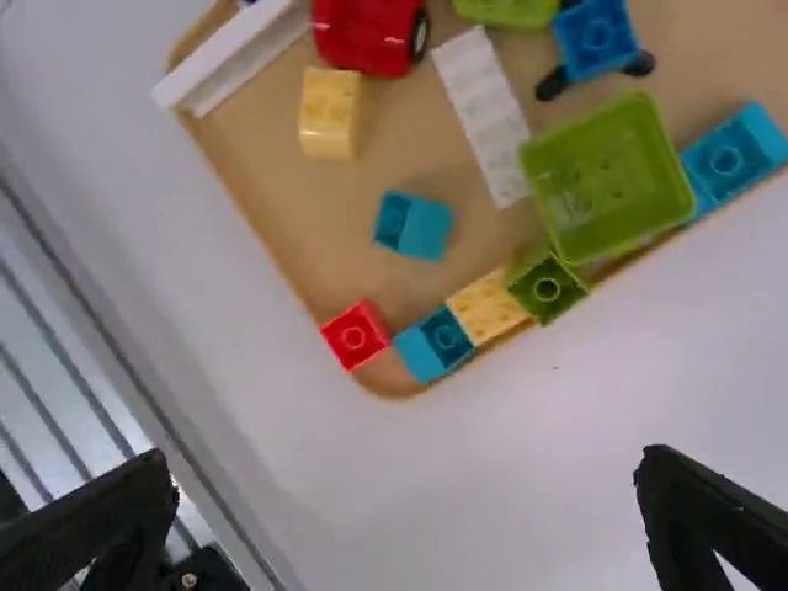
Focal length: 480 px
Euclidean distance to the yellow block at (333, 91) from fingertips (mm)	237
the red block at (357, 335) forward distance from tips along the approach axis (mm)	178
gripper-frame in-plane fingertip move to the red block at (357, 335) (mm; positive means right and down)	[-28, 72]
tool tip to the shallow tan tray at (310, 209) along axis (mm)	228
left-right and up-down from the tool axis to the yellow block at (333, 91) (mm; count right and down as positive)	[-41, -59]
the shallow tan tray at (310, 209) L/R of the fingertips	left
